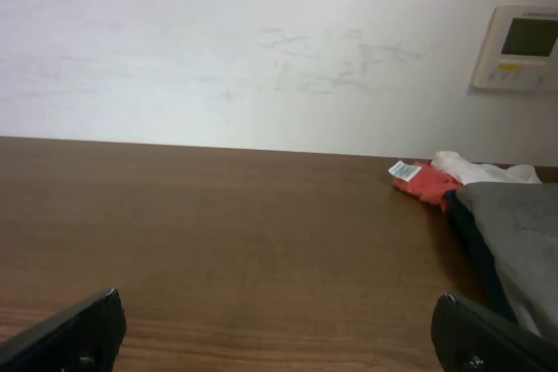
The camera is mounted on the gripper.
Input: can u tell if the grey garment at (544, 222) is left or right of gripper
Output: Right
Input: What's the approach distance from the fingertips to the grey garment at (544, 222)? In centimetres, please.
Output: 24.6 centimetres
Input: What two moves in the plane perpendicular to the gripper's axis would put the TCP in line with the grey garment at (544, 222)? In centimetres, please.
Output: 29.1 centimetres to the right and 11.9 centimetres down
